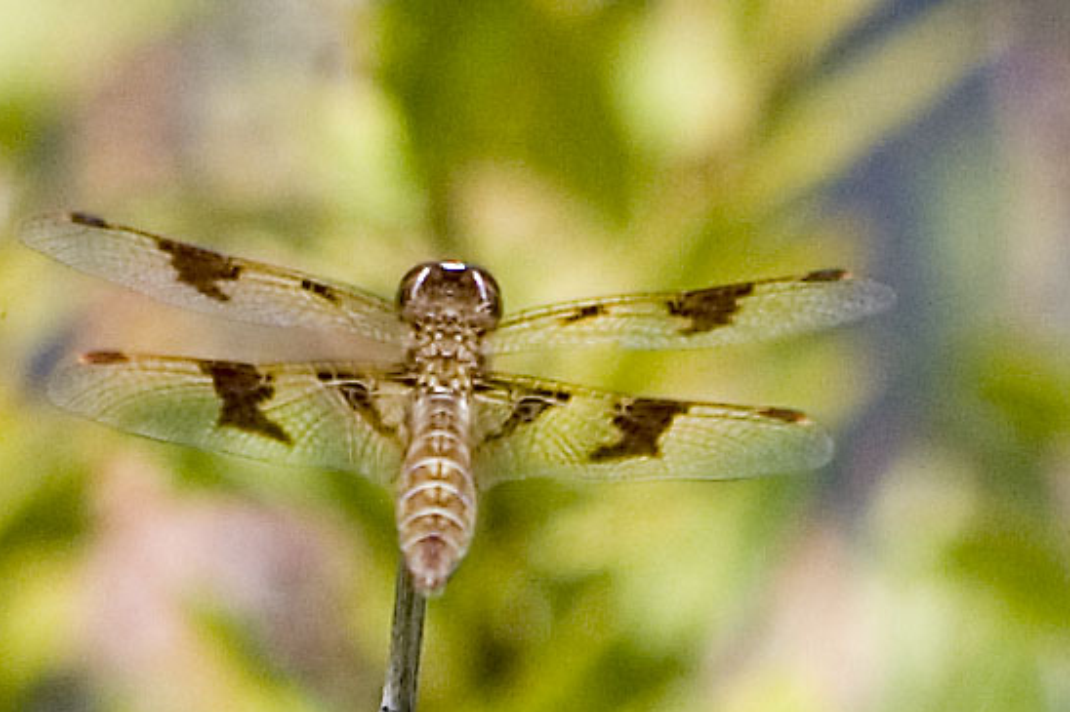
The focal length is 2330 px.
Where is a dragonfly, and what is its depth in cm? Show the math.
Position in the image: (436, 377)
Edges: (61, 365), (823, 430)
Apparent size = √((823 - 61)² + (430 - 365)²) = 765 px
Physical size ≈ 3.9 cm
Distance = focal length × physical size / apparent size = 2330 × 3.9 / 765 = 11.9 cm
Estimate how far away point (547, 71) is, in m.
0.142
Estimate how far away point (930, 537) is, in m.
0.150
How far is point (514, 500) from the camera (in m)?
0.138
